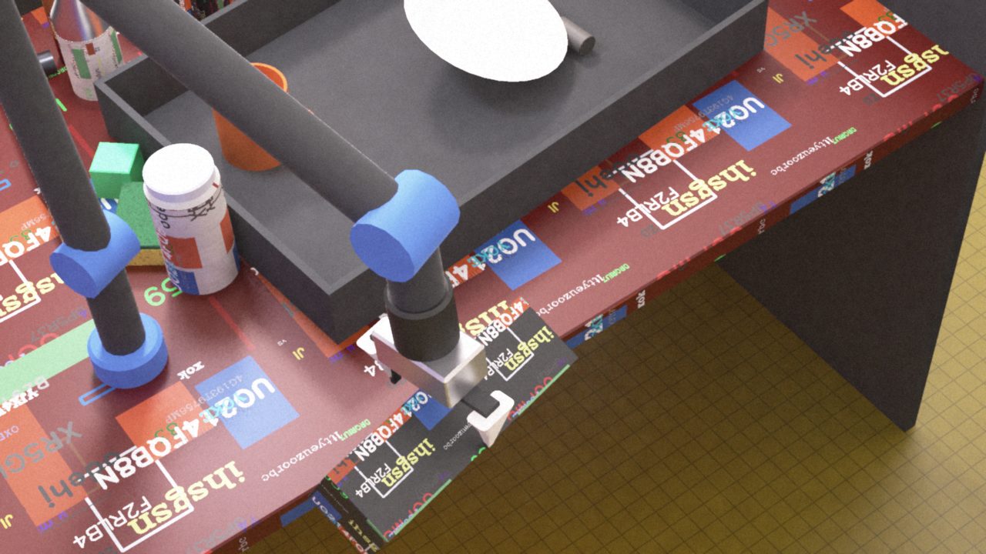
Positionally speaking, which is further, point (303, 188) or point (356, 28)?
point (356, 28)

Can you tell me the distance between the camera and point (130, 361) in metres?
1.57

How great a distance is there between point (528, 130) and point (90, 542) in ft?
2.07

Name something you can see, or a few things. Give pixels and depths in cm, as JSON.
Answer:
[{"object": "cylinder", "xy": [578, 38], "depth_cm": 184.7}, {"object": "block", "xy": [115, 168], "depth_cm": 172.3}]

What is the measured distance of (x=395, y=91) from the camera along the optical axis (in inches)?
72.32

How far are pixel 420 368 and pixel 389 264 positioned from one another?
0.12 metres

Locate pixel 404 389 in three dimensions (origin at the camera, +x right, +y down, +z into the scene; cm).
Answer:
(-8.3, 10.6, 157.7)

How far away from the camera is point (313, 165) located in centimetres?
116.1

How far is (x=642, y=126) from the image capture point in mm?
1774

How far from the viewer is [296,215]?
5.655ft

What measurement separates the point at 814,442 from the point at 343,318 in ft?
3.06

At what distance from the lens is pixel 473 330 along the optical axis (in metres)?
1.62

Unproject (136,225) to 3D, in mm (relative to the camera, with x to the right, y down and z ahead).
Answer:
(-356, -51, 1685)

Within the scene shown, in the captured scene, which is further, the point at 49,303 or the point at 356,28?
the point at 356,28

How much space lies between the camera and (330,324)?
1.60 meters

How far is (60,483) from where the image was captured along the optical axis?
1.52 metres

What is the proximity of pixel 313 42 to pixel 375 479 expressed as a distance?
741 mm

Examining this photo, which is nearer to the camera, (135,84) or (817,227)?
(135,84)
